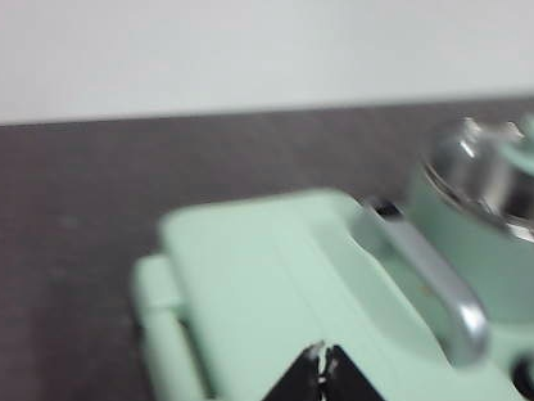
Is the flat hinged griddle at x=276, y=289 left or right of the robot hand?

left

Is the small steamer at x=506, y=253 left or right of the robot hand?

right

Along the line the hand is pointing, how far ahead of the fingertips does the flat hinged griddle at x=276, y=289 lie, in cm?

24 centimetres

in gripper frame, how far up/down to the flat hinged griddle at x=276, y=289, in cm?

down 10 centimetres

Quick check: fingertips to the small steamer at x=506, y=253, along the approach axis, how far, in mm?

261 millimetres

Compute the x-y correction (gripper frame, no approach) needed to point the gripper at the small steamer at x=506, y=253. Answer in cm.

right 12 centimetres, then down 9 centimetres

